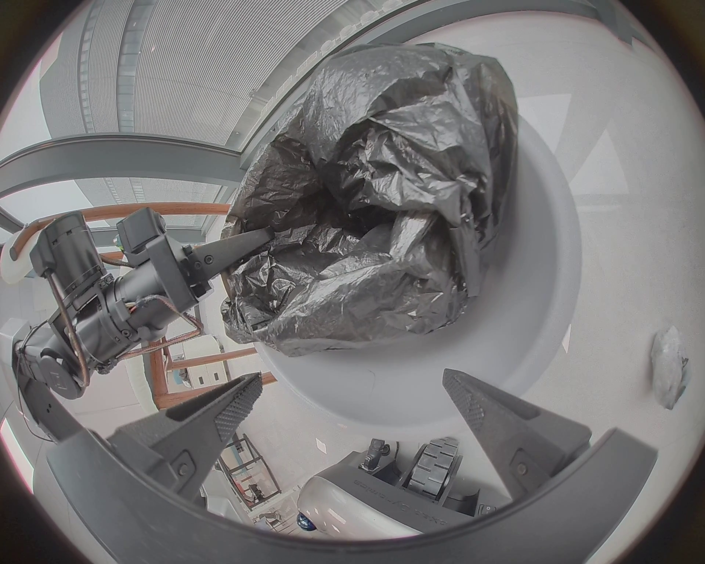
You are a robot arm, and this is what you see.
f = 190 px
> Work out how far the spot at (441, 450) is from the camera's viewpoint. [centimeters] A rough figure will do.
It's roughly 24 centimeters from the lens.
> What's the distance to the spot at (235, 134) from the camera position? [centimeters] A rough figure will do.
Looks like 61 centimeters.
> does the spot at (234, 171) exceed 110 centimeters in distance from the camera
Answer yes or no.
No
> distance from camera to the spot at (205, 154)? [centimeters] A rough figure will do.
61 centimeters, roughly.
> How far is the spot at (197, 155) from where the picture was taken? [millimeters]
Approximately 586 millimeters.
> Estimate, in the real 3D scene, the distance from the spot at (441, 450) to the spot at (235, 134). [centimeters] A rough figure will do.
The distance is about 120 centimeters.
